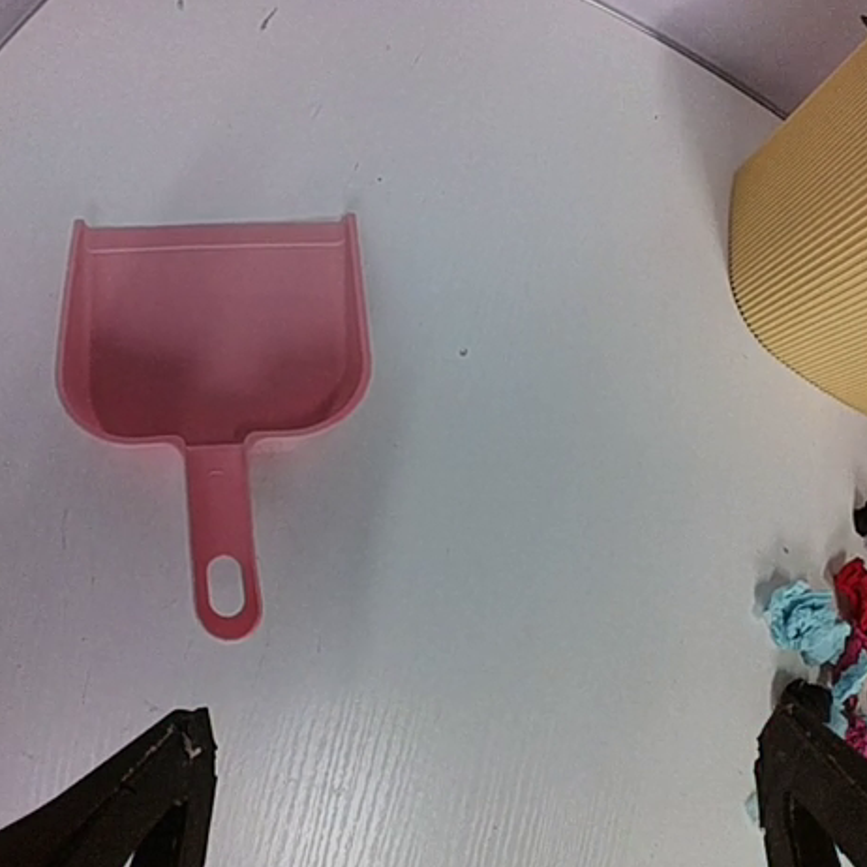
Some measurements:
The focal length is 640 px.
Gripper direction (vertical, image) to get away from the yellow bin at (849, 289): down.
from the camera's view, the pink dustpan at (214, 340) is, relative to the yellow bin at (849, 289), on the left.
